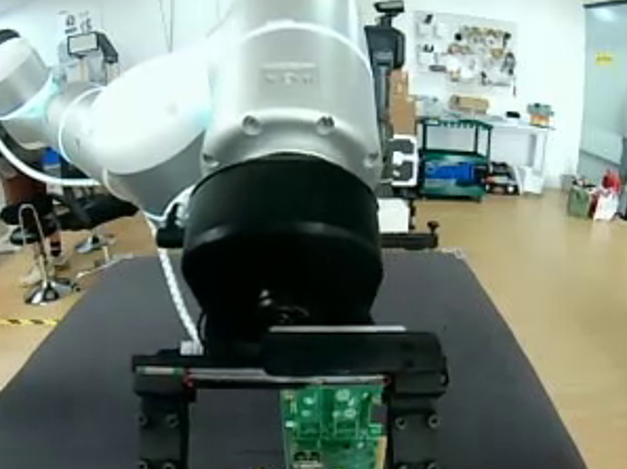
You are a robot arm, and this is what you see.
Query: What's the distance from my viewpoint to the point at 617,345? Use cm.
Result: 170.6
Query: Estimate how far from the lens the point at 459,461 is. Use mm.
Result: 357
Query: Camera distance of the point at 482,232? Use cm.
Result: 305.6
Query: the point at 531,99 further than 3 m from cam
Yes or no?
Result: Yes.
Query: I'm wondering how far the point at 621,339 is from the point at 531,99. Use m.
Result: 3.049
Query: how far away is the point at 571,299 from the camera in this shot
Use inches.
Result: 83.8
